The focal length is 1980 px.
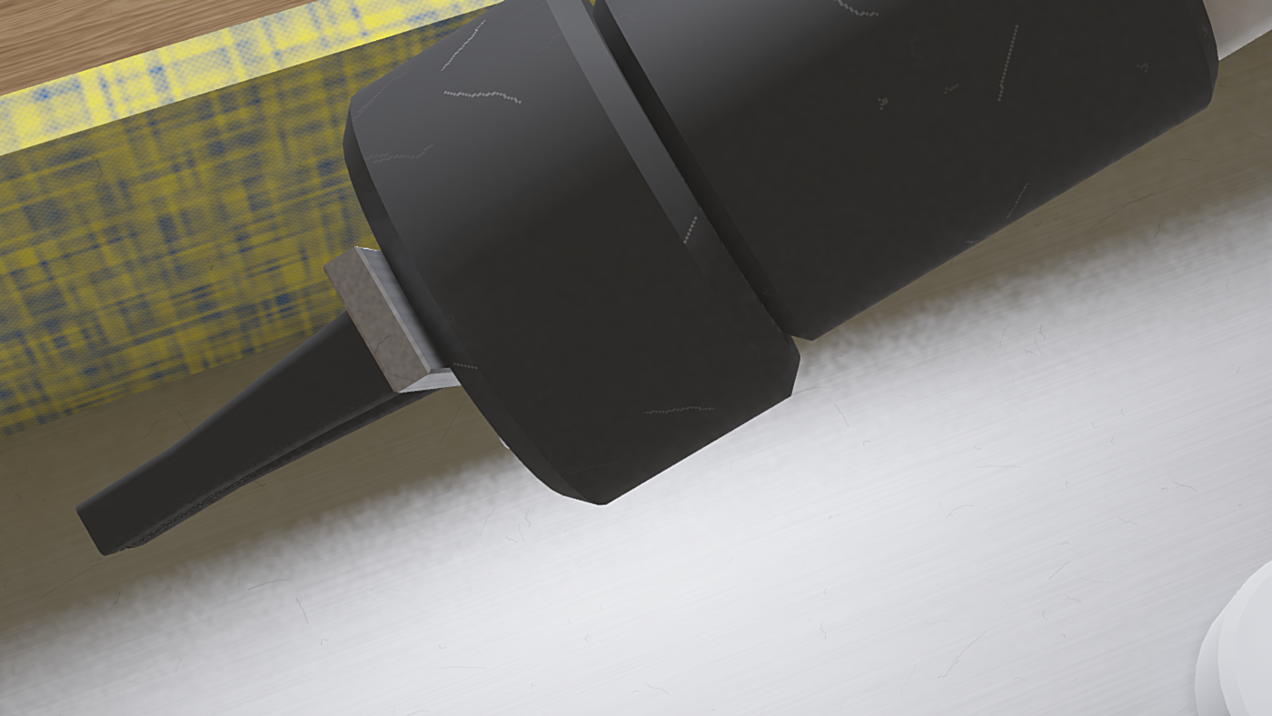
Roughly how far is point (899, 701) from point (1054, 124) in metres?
0.400

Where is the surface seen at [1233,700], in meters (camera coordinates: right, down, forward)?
(0.187, 0.107, 0.620)

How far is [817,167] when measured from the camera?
0.277m

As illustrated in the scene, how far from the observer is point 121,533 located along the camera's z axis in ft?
1.019

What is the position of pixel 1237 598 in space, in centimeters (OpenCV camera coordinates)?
(19.3, 7.7, 63.7)

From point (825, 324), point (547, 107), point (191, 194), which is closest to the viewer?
point (547, 107)

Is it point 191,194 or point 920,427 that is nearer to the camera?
point 191,194

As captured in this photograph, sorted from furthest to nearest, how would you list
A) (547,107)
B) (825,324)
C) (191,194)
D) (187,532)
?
(187,532) → (191,194) → (825,324) → (547,107)

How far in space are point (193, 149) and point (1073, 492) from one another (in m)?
0.319

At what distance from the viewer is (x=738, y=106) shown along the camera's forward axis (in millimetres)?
276

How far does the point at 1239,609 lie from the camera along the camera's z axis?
24.91 inches

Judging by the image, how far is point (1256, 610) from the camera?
0.631 meters

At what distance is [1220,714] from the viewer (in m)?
0.627

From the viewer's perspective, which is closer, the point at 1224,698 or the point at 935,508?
the point at 1224,698

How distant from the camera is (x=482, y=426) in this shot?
69.4cm

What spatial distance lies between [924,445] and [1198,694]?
0.124 meters

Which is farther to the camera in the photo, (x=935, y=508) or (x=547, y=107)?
(x=935, y=508)

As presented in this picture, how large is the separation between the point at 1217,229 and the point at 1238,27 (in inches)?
18.47

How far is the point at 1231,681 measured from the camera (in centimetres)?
62.2

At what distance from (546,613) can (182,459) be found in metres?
0.364

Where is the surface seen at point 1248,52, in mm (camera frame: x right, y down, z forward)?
(241, -120, 778)

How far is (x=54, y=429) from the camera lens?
2.265ft

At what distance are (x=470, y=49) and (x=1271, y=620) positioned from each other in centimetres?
42.9
